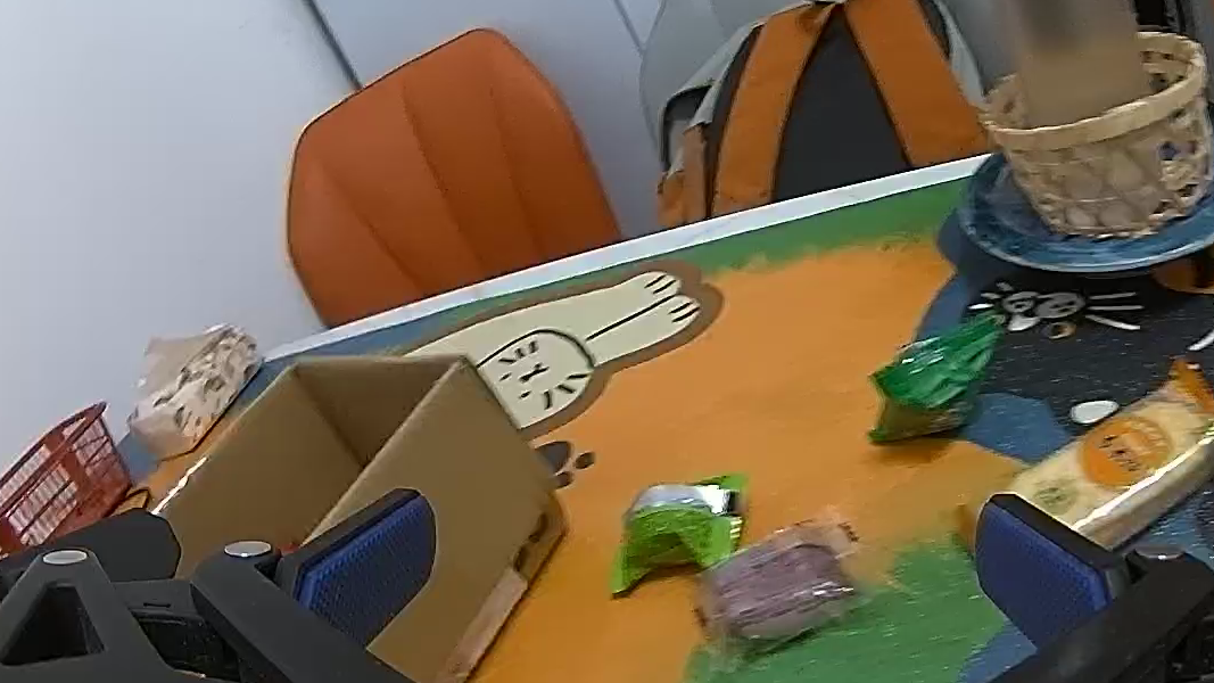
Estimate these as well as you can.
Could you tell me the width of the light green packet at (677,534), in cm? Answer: 3 cm
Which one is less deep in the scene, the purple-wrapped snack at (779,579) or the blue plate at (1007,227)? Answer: Looks like the purple-wrapped snack.
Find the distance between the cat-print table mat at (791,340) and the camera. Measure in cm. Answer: About 44 cm.
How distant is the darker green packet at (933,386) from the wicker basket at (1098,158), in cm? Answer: I'd say 12 cm.
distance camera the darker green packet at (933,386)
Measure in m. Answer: Looks like 0.31 m.
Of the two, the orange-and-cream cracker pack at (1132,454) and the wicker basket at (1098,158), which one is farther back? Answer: The wicker basket, it's more distant.
